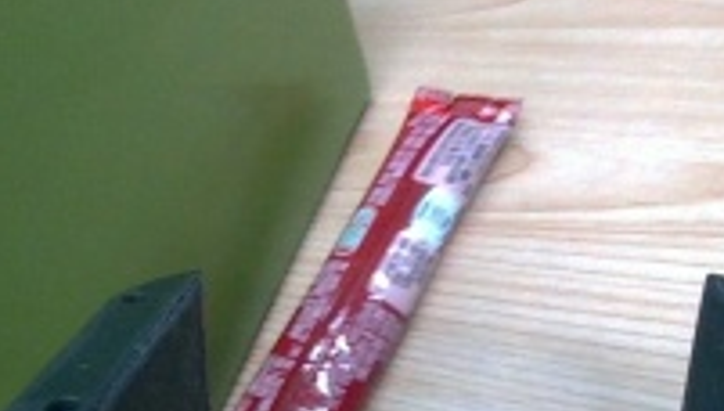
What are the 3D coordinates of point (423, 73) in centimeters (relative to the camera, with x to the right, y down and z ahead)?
(1.7, -3.5, 21.8)

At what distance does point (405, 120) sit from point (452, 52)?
35 mm

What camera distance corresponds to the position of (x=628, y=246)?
0.536 ft

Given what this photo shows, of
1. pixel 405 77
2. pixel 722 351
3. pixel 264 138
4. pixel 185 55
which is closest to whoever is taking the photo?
pixel 722 351

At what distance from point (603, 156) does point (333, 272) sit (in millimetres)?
68

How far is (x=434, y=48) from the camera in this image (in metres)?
0.224

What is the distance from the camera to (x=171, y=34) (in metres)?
0.131

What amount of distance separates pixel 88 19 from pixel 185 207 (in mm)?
37

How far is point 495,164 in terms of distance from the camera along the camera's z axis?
18.9 centimetres

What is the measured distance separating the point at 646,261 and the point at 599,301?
0.045ft

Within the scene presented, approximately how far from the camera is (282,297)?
17.4 cm

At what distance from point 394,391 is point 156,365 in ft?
0.268

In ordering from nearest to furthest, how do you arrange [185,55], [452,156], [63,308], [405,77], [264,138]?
1. [63,308]
2. [185,55]
3. [264,138]
4. [452,156]
5. [405,77]

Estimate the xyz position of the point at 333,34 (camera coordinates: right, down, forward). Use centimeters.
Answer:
(-0.7, -3.9, 18.6)

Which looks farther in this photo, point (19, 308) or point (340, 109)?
point (340, 109)

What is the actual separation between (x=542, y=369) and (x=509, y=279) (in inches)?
0.91

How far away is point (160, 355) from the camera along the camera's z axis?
0.079 m

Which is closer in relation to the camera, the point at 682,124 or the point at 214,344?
the point at 214,344

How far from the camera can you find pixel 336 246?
0.173 meters

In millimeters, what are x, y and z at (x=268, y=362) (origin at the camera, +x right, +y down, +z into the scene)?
(-19, 31, 154)

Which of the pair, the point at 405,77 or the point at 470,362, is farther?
the point at 405,77

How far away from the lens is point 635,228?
166 millimetres

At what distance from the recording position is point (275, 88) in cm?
16.4
